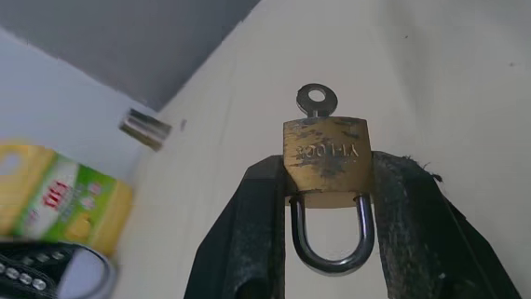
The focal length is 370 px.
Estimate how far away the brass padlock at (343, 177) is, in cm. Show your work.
Physical size ≈ 2.1 cm
Endpoints: (290, 180), (373, 176)
Apparent size = √((373 - 290)² + (180 - 176)²) = 83 px
Distance from the camera = focal length · physical size / apparent size = 370 · 2.1 / 83 = 9.4 cm
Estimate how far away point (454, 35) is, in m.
0.223
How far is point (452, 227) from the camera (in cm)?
6.5
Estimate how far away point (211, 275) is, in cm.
6.1
